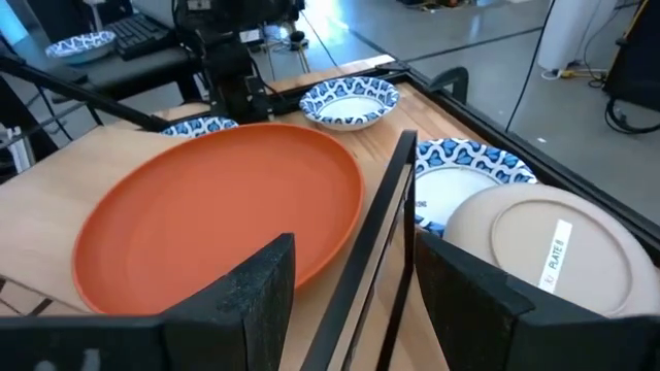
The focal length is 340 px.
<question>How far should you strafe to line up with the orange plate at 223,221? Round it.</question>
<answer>left 0.09 m</answer>
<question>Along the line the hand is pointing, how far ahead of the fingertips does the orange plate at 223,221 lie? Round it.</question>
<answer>0.13 m</answer>
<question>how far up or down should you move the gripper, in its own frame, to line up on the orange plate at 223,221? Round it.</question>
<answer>down 0.06 m</answer>
